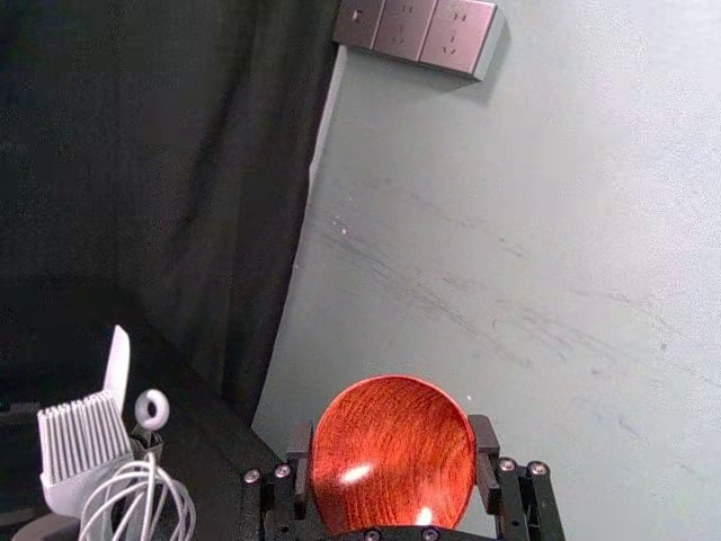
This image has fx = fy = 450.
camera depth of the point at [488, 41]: 0.582 m.
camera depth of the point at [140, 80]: 0.625 m.
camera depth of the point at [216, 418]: 0.544 m.
